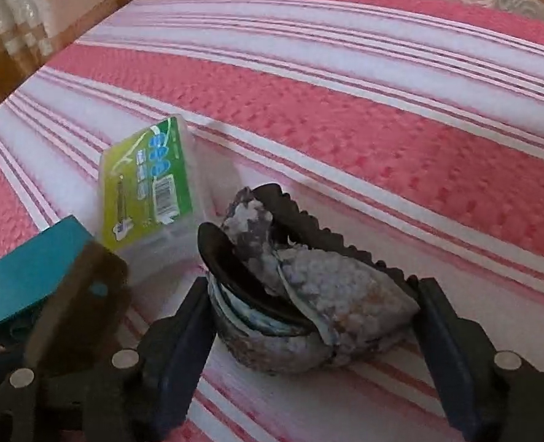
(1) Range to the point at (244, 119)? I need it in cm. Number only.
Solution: 21.2
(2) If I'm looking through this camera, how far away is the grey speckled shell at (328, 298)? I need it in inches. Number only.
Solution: 3.9
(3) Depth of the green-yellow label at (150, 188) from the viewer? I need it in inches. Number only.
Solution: 6.1
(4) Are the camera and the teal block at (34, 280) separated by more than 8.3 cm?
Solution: yes
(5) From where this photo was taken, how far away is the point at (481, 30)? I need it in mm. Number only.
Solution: 217
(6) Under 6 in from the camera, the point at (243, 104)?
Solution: no
